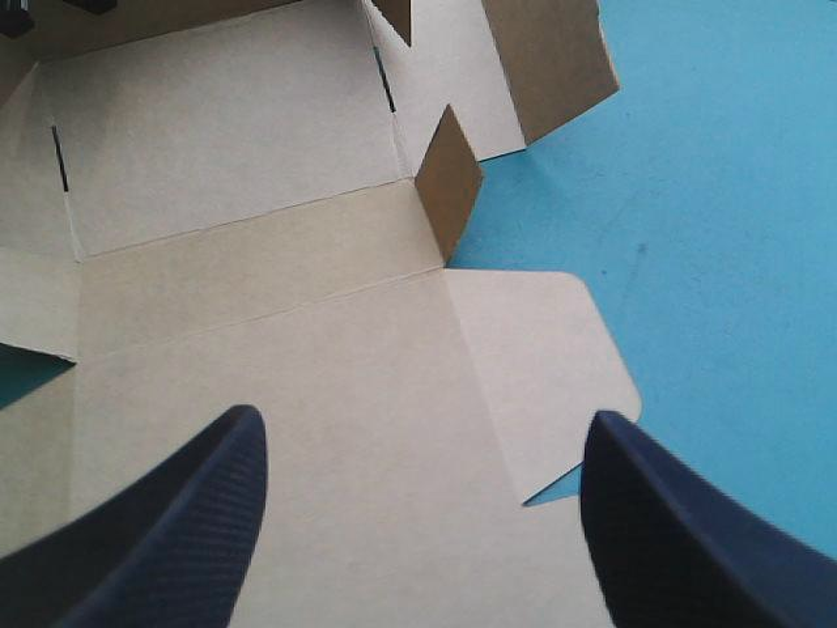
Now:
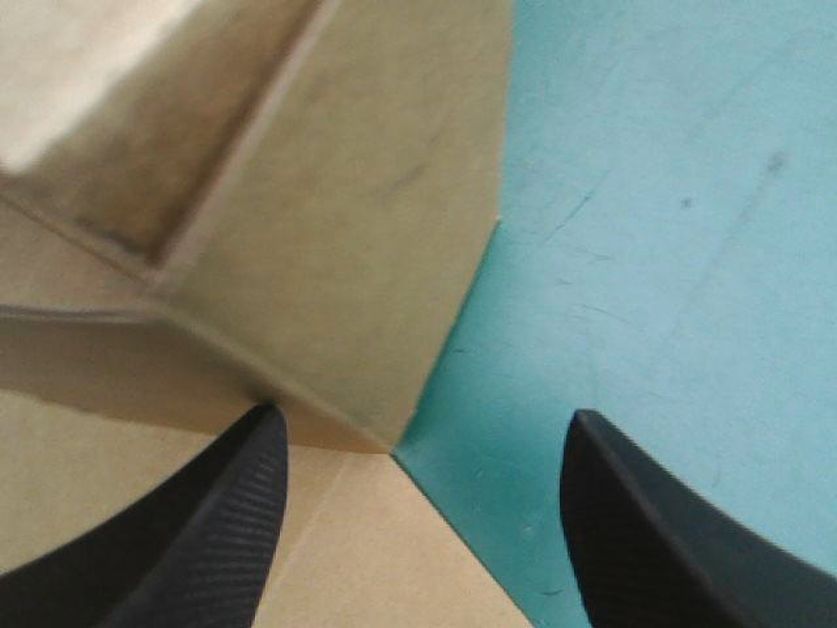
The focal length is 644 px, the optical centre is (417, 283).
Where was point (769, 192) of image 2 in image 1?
[644, 260]
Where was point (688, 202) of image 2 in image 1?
[605, 271]
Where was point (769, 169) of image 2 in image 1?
[641, 250]
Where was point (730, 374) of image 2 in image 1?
[651, 344]
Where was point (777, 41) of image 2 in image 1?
[627, 195]
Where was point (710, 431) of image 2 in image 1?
[650, 372]
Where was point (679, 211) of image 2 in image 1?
[603, 274]
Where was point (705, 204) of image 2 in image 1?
[615, 269]
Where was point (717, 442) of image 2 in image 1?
[655, 377]
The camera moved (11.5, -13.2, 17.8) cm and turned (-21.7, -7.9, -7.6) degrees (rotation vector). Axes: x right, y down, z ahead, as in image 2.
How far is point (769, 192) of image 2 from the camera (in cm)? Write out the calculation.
In image 1: (644, 260)
Lens distortion: small
Corrected for the turn = (644, 260) rotated by (21.7, 7.9, 7.6) degrees = (794, 33)
Shift in y = 33 - 192 = -159 px
Pixels from centre = 33 - 283 = -250 px
Depth = (focal length * move down - pixels from centre * move ahead) / shift = (644 * (-13.2) - (-250) * 17.8) / (-159) = (-8500.8 - (-4450)) / (-159) = -4050.8 / (-159) = 25.5 cm
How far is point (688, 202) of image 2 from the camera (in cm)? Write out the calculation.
In image 1: (605, 271)
Lens distortion: small
Corrected for the turn = (605, 271) rotated by (21.7, 7.9, 7.6) degrees = (744, 41)
Shift in y = 41 - 202 = -161 px
Pixels from centre = 41 - 283 = -242 px
Depth = (focal length * move down - pixels from centre * move ahead) / shift = (644 * (-13.2) - (-242) * 17.8) / (-161) = (-8500.8 - (-4307.6)) / (-161) = -4193.2 / (-161) = 26.0 cm
